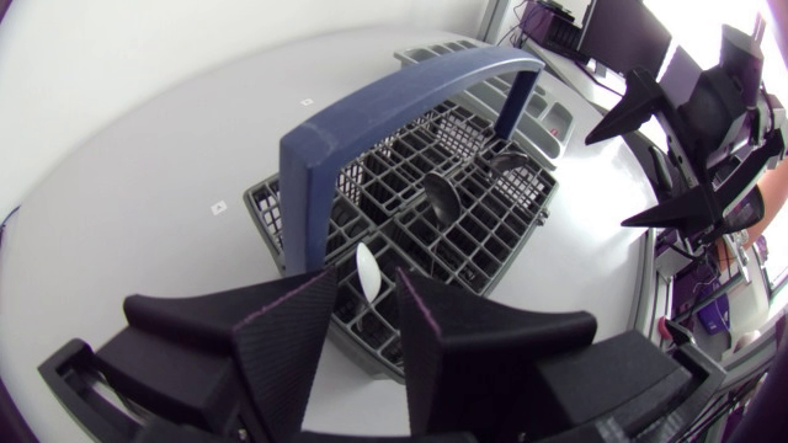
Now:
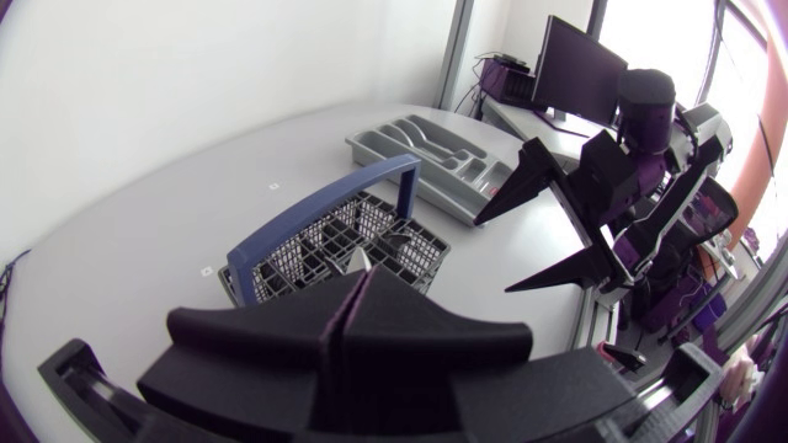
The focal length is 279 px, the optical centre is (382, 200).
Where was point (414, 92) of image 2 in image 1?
[454, 24]
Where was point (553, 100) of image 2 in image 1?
[598, 53]
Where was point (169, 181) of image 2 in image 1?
[176, 103]
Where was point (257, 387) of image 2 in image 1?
on the gripper
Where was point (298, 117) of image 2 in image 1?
[331, 34]
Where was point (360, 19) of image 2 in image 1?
out of view
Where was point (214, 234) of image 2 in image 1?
[230, 159]
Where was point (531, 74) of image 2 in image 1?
[576, 23]
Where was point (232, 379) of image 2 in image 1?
on the gripper
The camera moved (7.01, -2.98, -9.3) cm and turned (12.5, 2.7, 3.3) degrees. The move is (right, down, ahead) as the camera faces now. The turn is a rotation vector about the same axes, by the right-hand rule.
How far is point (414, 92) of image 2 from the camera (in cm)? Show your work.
In image 1: (454, 24)
Lens distortion: too large to triangulate
Depth ~ 129.8 cm
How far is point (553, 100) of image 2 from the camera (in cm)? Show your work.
In image 1: (598, 53)
Lens distortion: too large to triangulate
Depth ~ 112.7 cm
